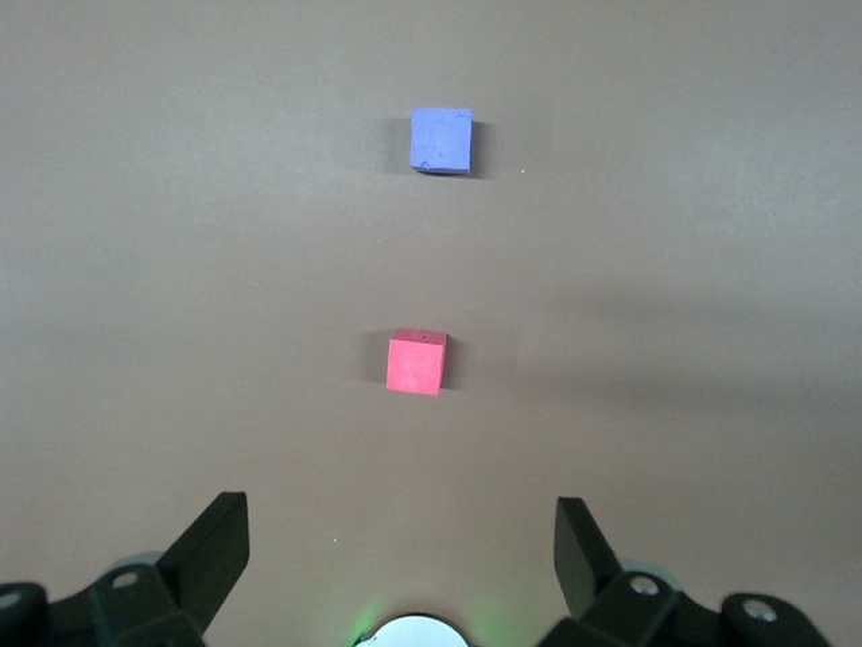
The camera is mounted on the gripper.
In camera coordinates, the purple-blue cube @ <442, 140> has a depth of 21 in.
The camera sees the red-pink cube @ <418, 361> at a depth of 23 in.
